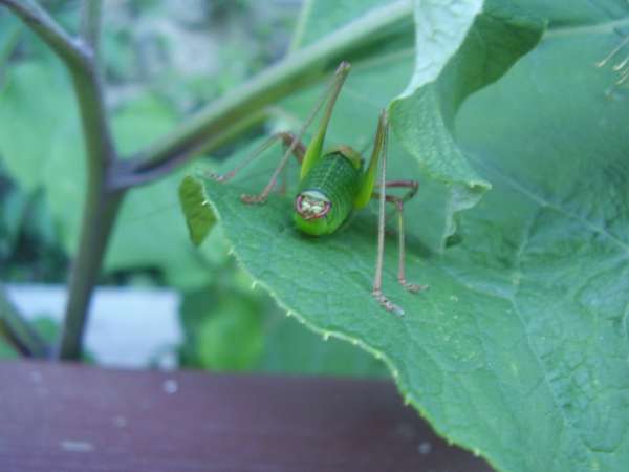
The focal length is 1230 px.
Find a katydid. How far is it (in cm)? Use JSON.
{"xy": [338, 184], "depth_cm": 13.6}
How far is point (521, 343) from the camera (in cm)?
11.5
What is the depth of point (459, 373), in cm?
10.8
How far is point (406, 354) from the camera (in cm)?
10.7
